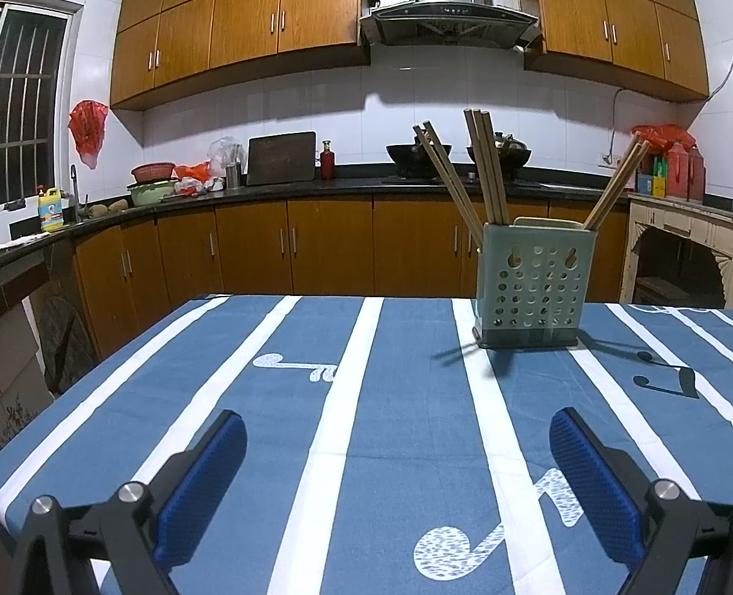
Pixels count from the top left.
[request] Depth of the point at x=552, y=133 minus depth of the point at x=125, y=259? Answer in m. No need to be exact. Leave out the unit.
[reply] 0.3
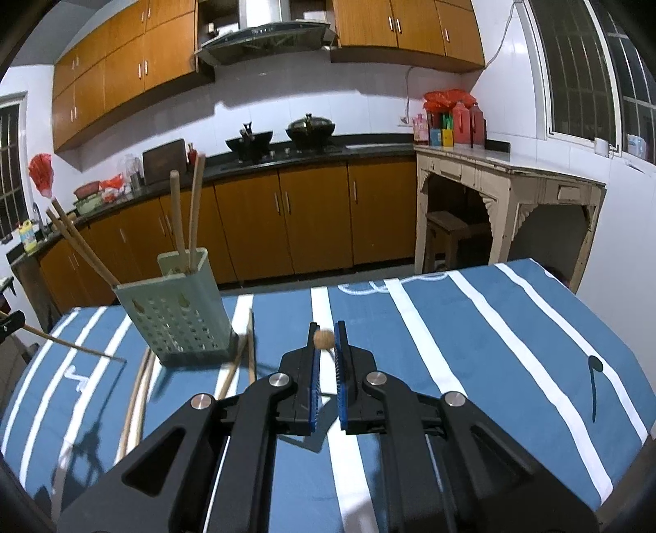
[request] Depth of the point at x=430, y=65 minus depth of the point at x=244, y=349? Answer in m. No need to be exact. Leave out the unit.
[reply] 1.1
